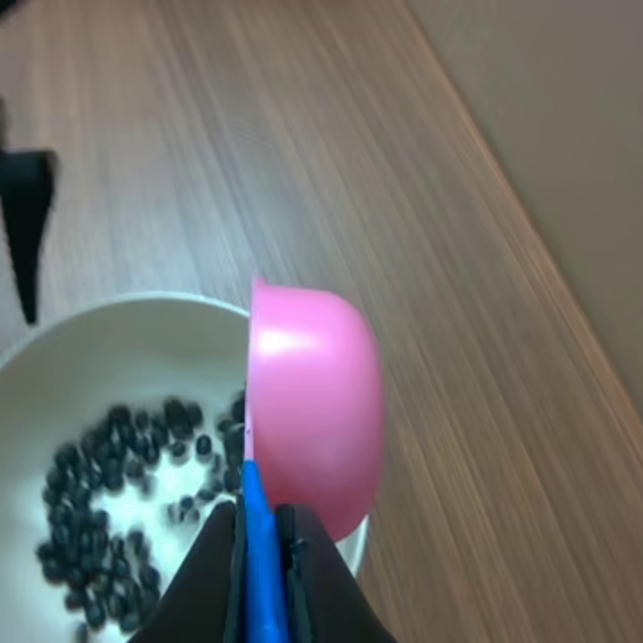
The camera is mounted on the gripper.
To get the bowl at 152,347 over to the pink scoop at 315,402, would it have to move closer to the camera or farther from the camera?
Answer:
closer
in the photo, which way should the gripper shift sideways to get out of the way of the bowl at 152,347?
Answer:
right
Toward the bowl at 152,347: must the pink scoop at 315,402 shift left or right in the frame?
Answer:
left
